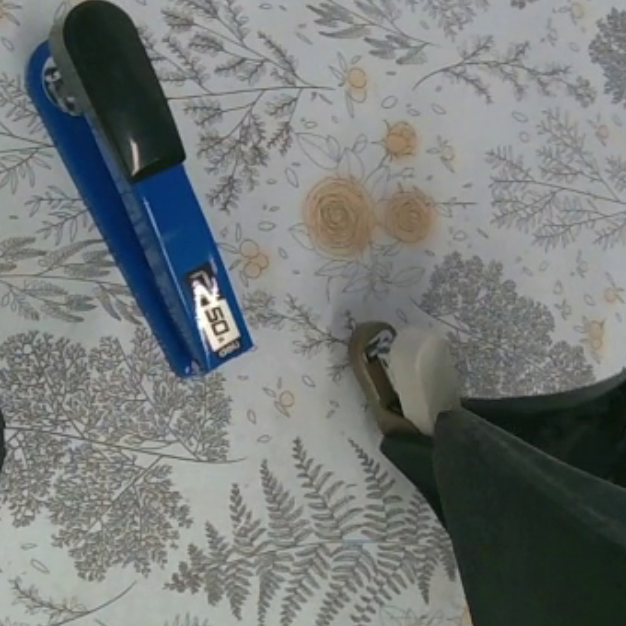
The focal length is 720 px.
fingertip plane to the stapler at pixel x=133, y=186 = 127mm
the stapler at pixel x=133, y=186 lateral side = left
